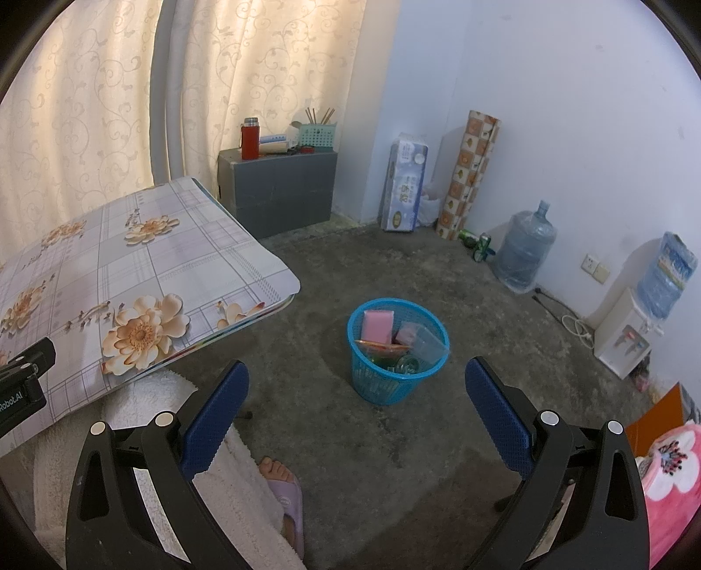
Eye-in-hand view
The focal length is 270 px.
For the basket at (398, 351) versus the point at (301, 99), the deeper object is the point at (301, 99).
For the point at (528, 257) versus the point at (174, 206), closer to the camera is the point at (174, 206).
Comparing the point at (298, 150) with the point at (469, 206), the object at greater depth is the point at (469, 206).
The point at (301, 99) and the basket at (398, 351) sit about 133.0 cm from each other.
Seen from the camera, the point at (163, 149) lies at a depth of 81.3 cm.
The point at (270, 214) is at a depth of 117.2 cm.
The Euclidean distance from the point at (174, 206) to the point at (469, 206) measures 141.9 cm.
